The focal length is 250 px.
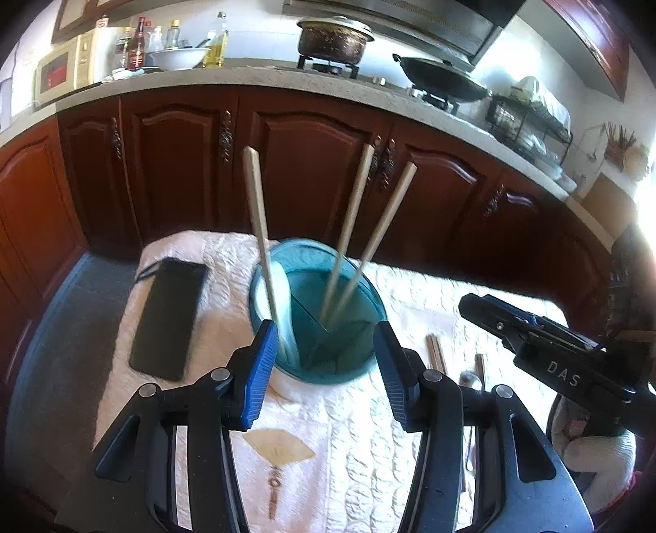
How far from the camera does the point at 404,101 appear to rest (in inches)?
19.50

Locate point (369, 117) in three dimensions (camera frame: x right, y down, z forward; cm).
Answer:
(11.2, -38.0, 54.7)

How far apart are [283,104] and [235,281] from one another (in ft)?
1.544

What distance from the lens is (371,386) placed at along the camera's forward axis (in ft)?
0.927

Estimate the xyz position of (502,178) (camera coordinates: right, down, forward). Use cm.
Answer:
(57.9, -29.0, 63.3)

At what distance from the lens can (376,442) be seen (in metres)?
0.231

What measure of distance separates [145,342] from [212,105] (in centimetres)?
58.1

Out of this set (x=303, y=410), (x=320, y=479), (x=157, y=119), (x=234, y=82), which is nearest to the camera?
(x=320, y=479)

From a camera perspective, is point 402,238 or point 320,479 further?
point 402,238

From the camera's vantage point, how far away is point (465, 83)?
55.8cm

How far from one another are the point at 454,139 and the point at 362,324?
622 millimetres

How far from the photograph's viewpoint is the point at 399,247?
83.6 cm

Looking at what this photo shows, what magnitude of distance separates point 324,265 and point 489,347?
33.4cm

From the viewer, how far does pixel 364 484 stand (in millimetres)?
191

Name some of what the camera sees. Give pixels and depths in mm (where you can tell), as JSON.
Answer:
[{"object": "white quilted cloth", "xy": [360, 434], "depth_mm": 236}, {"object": "fan motif", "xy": [279, 448], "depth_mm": 207}, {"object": "metal spoon", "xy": [470, 381]}, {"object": "flat black phone", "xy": [169, 318], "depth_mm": 265}, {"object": "white ceramic spoon", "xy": [282, 304], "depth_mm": 219}, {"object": "translucent teal utensil holder", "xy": [317, 311], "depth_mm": 250}]

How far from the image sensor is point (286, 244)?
214 mm

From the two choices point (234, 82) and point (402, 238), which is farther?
point (402, 238)

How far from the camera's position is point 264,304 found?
0.618 ft
